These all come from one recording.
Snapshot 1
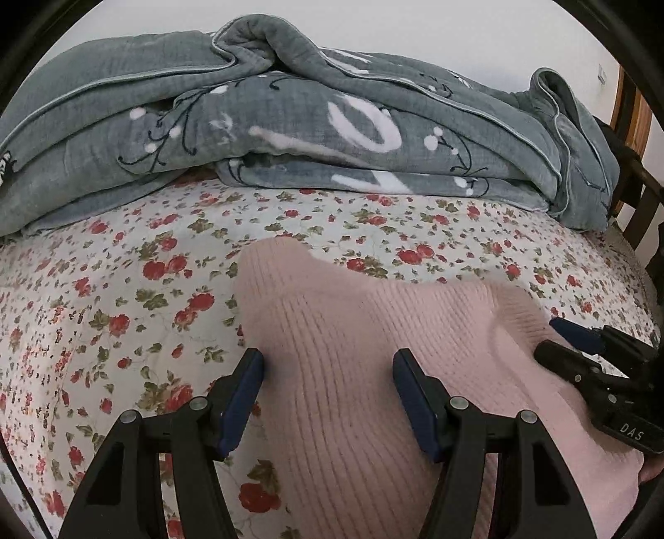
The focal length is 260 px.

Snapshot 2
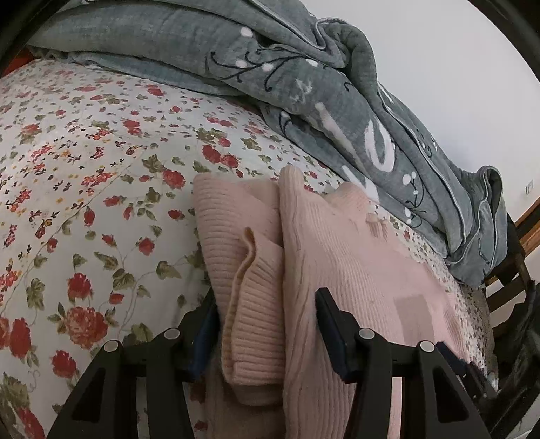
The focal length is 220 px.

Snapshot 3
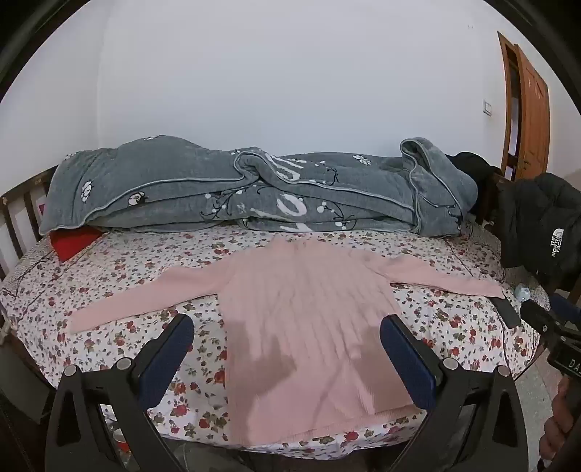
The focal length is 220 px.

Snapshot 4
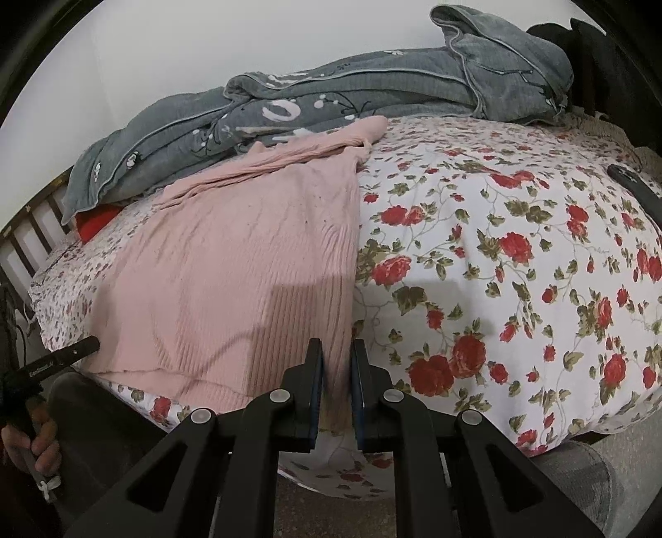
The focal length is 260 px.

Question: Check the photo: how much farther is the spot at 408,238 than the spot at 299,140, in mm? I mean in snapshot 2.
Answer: That's about 58 mm.

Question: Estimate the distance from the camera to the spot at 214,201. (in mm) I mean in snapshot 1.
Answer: Depth: 253 mm.

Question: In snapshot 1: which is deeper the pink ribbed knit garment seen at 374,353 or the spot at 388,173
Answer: It's the spot at 388,173.

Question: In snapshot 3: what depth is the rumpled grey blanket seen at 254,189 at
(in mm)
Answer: Around 672 mm.

